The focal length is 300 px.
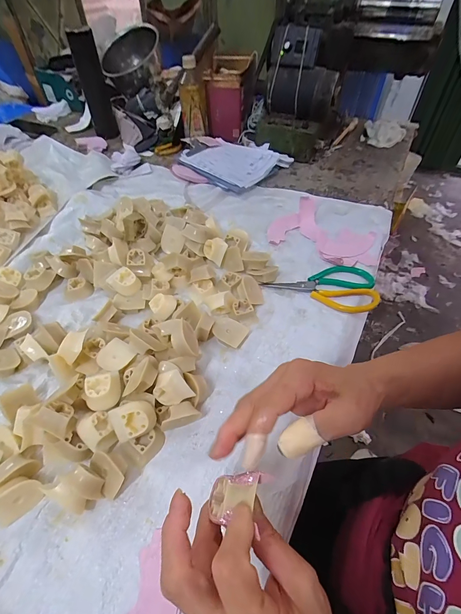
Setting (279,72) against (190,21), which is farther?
(190,21)

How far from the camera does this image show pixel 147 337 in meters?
0.421

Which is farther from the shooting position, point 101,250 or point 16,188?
point 16,188

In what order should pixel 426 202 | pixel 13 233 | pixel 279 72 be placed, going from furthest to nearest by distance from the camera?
pixel 426 202, pixel 279 72, pixel 13 233

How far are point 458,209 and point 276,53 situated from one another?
1771 millimetres

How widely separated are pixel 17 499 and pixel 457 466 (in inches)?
16.10

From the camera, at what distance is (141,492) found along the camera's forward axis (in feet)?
1.018

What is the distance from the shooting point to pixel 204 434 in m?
0.357

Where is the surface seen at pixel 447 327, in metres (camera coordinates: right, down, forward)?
(0.956, 0.108, 1.350)

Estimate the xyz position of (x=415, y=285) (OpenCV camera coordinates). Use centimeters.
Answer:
(90.2, -8.0, 152.7)

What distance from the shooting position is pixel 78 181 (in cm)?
75.7

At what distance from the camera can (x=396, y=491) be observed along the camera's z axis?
0.305m

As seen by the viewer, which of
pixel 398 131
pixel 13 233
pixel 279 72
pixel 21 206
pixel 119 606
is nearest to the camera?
pixel 119 606

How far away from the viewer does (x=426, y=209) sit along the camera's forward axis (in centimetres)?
197.9

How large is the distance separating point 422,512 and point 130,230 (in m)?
0.531

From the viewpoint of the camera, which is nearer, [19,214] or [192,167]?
[19,214]

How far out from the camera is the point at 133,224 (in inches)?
20.78

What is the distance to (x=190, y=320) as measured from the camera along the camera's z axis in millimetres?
466

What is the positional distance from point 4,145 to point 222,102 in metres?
0.563

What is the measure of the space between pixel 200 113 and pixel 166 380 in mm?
748

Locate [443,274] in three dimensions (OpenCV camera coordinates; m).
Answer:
(1.085, -0.141, 1.609)

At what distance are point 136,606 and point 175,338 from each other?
0.895 feet

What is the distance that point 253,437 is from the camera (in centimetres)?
20.4
